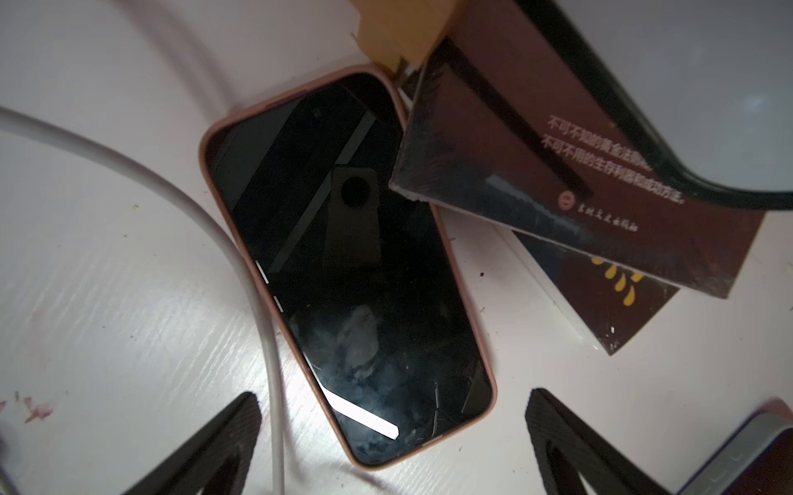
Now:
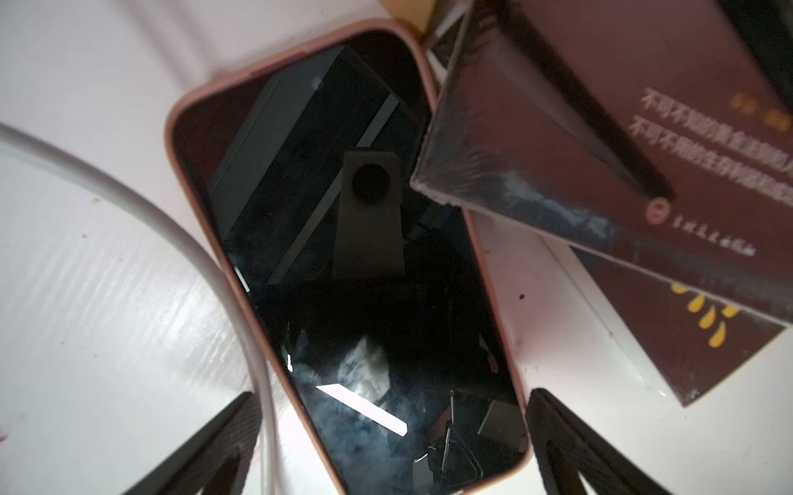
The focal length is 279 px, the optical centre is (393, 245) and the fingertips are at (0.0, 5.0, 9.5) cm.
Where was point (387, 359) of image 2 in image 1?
[376, 326]
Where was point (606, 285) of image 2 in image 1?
[543, 260]
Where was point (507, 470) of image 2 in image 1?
[478, 416]
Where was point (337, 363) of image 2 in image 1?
[336, 331]
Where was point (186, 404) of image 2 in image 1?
[209, 375]
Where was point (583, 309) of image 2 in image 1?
[530, 282]
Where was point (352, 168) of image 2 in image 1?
[340, 180]
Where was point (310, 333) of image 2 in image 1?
[312, 308]
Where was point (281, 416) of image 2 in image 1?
[289, 383]
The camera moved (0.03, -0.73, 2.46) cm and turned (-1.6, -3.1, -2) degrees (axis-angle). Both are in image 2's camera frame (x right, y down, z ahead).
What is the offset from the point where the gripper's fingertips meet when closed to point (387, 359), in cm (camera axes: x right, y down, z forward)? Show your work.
Same point in image 1: (376, 326)
Lens distortion: small
Without the rotation = (376, 326) rotated by (1.6, 3.1, 2) degrees = (389, 317)
Disparity in y = 317 - 359 = -42 px
Pixels from centre = 317 - 245 = 72 px
Depth = (focal length * move down - pixels from centre * move ahead) / disparity = (279 * (-0.73) - 72 * 2.46) / (-42) = (-203.67 - 177.12) / (-42) = -380.79 / (-42) = 9.1 cm
Right of the camera ~ -0.2 cm
Down from the camera ~ 3.5 cm
Offset = (right, down, depth) - fingertips = (-0.2, 3.5, 9.1) - (0.0, 5.0, 9.5) = (-0.2, -1.5, -0.4) cm
Between the fingers? maybe
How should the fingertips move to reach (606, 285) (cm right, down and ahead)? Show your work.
Same point in image 1: (543, 260)
Lens distortion: small
Without the rotation = (543, 260) rotated by (1.6, 3.1, 2) degrees = (562, 258)
Disparity in x = 562 - 606 = -44 px
Pixels from centre = 562 - 393 = 169 px
Depth = (focal length * move right - pixels from centre * move ahead) / disparity = (279 * 0.03 - 169 * 2.46) / (-44) = (8.37 - 415.74) / (-44) = -407.37 / (-44) = 9.3 cm
Right of the camera = (x - centre x) * depth / focal length = (606 - 393) * 9.3 / 279 = 7.1 cm
Down from the camera = (y - centre y) * depth / focal length = (285 - 245) * 9.3 / 279 = 1.3 cm
Offset = (right, down, depth) - fingertips = (7.1, 1.3, 9.3) - (0.0, 5.0, 9.5) = (7.1, -3.7, -0.2) cm
Between the fingers? no
